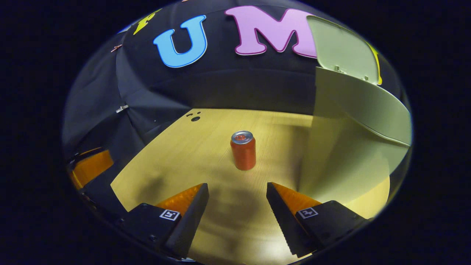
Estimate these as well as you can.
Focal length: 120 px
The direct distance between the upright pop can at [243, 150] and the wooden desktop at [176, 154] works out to 31.9 centimetres.
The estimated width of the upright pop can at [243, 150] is 5.8 centimetres.
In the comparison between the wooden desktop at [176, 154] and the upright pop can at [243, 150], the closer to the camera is the upright pop can.
